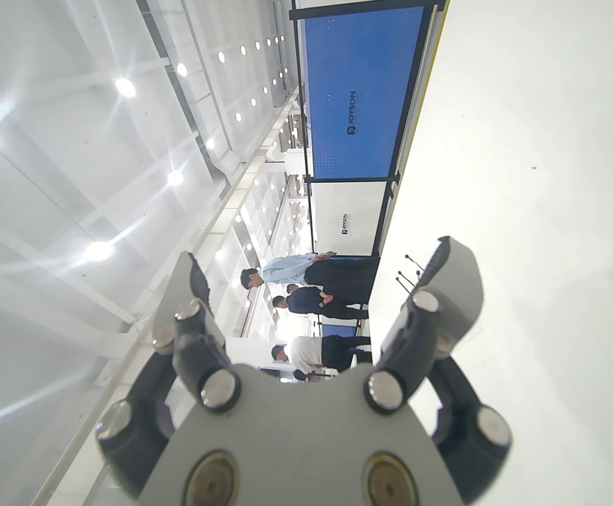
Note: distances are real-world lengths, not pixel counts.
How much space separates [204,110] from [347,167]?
295.0 centimetres

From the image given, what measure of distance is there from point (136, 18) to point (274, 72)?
133.87 inches

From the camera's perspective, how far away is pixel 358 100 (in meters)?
1.813

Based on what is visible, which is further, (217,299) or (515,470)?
(217,299)

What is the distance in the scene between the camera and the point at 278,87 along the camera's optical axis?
5.627 meters

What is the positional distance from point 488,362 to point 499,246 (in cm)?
11.8

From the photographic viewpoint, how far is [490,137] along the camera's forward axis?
22.4 centimetres

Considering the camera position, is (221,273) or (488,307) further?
(221,273)

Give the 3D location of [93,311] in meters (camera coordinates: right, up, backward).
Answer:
(-2.535, -0.818, -2.353)

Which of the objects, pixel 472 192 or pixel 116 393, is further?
pixel 116 393

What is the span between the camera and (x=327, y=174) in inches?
92.45

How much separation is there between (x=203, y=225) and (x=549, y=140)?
4.279m

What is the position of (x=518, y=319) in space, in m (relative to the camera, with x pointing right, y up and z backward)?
(0.165, -0.069, -0.180)

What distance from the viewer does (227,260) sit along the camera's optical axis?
4257 millimetres

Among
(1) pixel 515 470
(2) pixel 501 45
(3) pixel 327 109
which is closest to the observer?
(1) pixel 515 470

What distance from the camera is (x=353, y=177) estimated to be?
2.348 meters

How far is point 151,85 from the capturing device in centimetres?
273.2

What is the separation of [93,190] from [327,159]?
2492 mm

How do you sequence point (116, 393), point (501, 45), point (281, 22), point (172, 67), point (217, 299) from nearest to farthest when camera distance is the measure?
point (501, 45), point (116, 393), point (172, 67), point (217, 299), point (281, 22)

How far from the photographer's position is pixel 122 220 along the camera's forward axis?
2554 mm

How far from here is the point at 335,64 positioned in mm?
1647

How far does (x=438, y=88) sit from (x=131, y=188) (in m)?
3.419

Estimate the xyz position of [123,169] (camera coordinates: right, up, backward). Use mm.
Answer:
(-2344, 795, -2515)
